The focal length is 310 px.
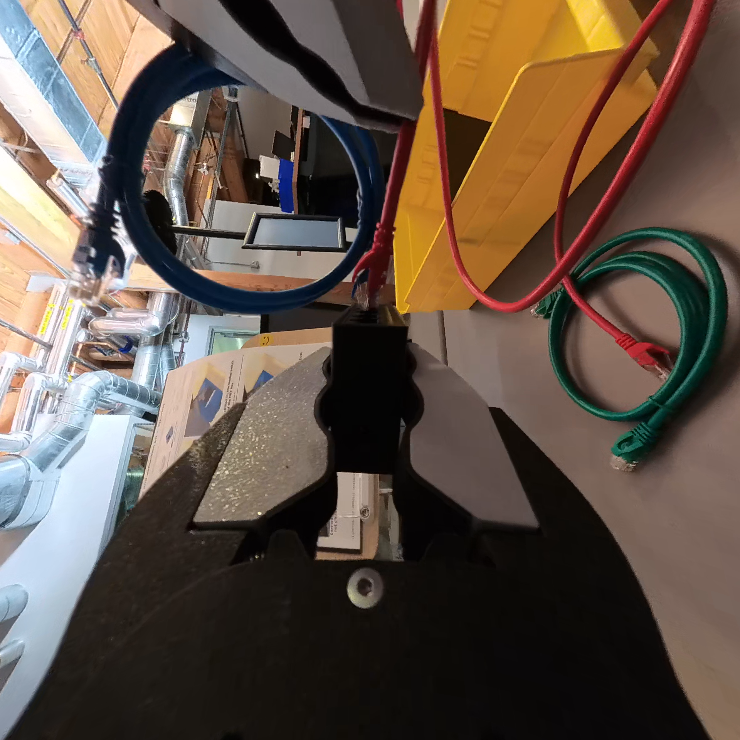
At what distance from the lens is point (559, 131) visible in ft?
0.689

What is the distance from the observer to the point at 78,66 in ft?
9.965

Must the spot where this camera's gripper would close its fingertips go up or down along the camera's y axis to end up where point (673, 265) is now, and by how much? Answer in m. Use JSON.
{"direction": "up", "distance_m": 0.052}

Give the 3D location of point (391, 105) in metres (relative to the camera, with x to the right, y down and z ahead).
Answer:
(0.007, -0.089, 0.105)

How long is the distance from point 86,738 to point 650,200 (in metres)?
0.311

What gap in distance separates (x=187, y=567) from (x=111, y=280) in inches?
132.48

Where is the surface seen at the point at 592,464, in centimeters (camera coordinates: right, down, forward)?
(16.6, 7.1, 23.3)

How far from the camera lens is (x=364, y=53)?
9.1 cm

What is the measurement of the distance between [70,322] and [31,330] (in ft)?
1.776

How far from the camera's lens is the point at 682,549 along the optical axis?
6.85 inches

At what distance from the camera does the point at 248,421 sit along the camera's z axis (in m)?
0.086

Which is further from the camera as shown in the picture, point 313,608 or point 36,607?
point 36,607

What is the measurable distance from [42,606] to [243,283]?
277.0cm

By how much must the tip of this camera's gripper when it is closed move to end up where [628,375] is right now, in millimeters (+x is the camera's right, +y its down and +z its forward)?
(176, 13, 66)

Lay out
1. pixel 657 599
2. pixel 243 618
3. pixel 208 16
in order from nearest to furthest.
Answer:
1. pixel 243 618
2. pixel 208 16
3. pixel 657 599

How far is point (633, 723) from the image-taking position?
38 millimetres

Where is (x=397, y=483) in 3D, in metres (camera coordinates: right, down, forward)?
(0.007, 0.029, 0.080)

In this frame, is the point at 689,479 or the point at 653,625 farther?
the point at 689,479

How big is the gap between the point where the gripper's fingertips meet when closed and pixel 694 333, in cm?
17.2

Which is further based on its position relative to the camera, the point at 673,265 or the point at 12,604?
the point at 12,604

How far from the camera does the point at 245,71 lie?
11.8cm

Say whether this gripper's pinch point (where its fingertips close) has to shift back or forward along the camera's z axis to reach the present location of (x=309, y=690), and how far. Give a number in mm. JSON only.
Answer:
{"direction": "back", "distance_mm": 104}

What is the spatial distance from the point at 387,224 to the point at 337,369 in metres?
0.069

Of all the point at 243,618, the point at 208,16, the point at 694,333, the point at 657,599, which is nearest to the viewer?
the point at 243,618

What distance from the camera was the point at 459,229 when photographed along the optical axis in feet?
0.940

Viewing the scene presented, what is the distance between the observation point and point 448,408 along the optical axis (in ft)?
0.304

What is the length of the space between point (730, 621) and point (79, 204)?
11.871 feet
